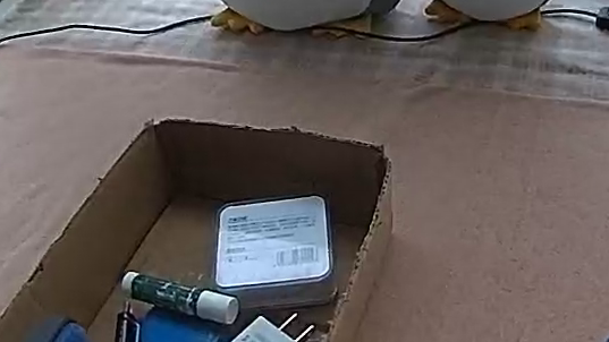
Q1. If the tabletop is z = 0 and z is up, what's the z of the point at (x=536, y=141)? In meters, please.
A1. 0.000 metres

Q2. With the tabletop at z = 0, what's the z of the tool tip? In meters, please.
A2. 0.220 metres

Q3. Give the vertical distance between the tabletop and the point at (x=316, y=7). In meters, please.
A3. 0.029 metres

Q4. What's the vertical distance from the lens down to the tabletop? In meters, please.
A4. 0.329 metres

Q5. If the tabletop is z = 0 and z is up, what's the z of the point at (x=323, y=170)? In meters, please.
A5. 0.044 metres

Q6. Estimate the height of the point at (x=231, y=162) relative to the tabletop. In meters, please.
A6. 0.037 metres

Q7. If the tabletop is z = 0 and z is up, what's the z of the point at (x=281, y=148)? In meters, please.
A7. 0.054 metres

